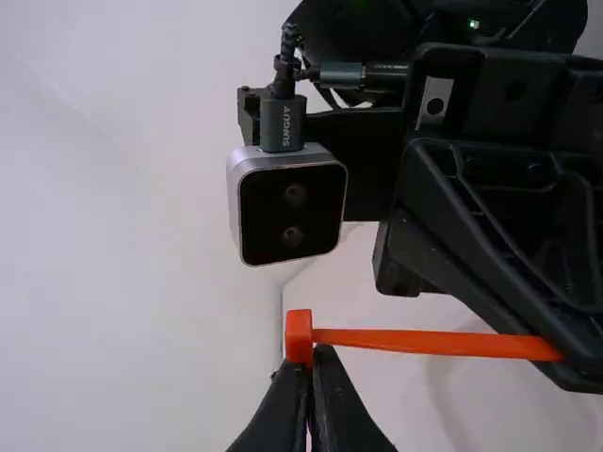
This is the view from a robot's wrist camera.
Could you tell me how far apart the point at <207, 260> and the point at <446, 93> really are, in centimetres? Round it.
77 centimetres.
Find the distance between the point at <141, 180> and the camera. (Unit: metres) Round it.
0.85 metres.
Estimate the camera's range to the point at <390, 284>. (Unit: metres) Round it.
0.16 metres.
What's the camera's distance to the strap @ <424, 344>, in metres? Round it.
0.08 metres.
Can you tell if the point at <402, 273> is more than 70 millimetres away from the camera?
Yes.
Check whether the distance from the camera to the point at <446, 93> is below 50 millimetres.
No.
